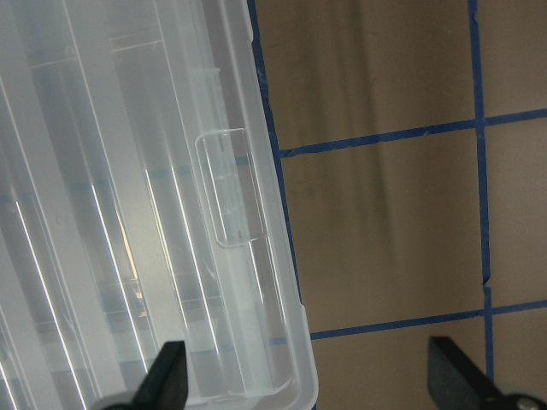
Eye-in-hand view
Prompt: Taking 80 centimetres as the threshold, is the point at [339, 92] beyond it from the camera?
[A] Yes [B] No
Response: [B] No

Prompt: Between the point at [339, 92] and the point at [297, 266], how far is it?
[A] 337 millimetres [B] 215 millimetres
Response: [B] 215 millimetres

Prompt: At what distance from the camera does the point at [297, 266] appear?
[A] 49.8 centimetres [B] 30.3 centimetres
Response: [A] 49.8 centimetres

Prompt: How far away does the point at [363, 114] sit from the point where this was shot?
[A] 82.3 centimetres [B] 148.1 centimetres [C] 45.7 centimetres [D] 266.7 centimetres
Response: [C] 45.7 centimetres

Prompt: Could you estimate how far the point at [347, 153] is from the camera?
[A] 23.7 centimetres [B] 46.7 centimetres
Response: [B] 46.7 centimetres

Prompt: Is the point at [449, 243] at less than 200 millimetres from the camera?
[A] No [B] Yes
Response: [A] No

